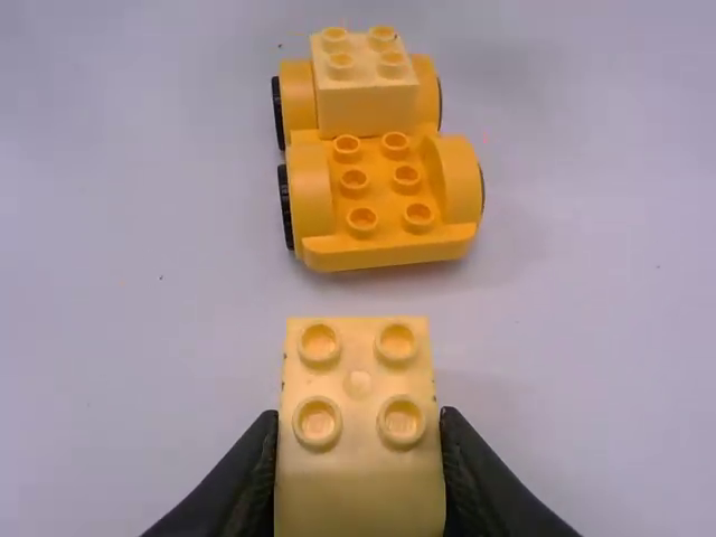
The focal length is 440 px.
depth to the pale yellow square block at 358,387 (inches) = 3.6
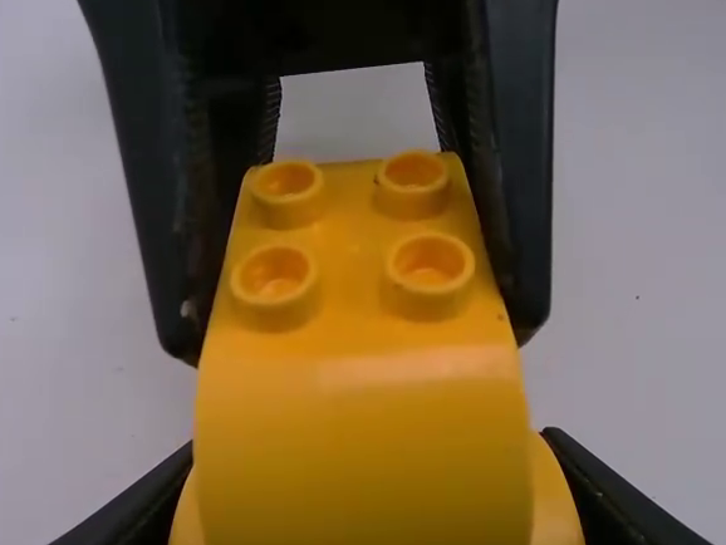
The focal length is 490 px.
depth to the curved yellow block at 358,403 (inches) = 2.1
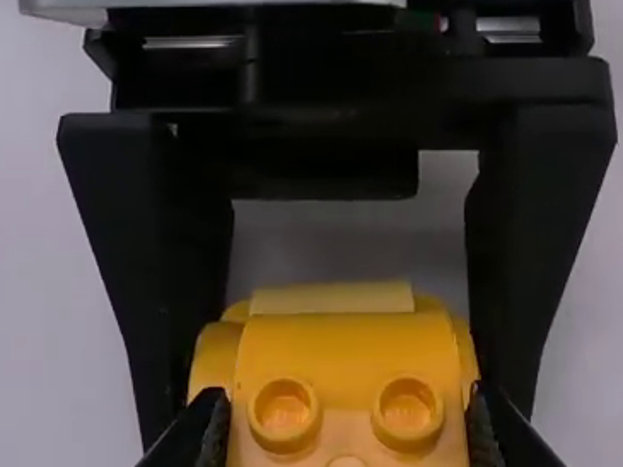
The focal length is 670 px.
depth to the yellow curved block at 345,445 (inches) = 3.6
